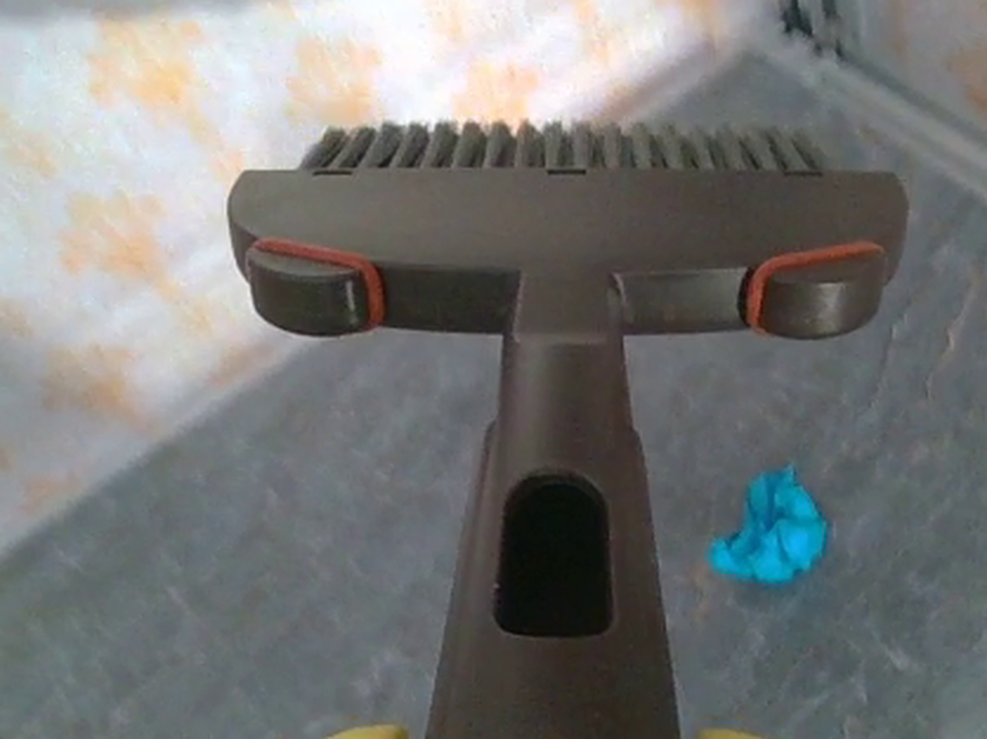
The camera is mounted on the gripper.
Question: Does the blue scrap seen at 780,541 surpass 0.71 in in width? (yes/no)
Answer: Yes.

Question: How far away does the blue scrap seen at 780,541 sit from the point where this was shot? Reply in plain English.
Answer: The blue scrap seen at 780,541 appears at a camera distance of 13.4 in.

